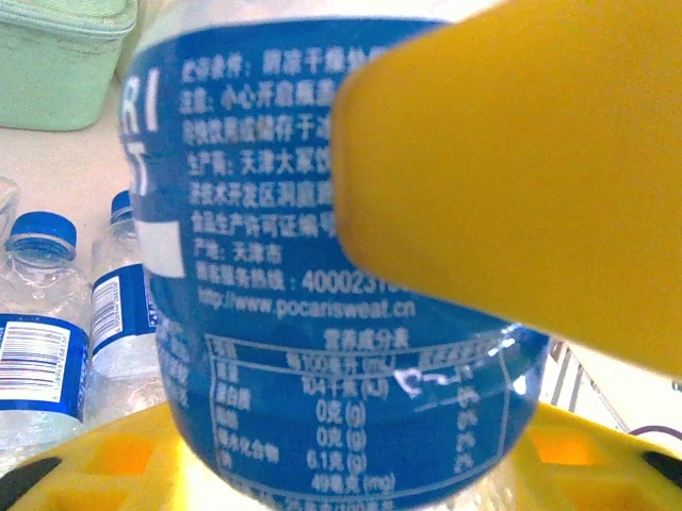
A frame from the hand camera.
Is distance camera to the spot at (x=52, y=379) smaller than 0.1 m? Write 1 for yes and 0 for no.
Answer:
0
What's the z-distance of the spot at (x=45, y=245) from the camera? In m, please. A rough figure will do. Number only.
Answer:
0.22
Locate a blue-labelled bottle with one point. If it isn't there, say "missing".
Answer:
(x=266, y=128)
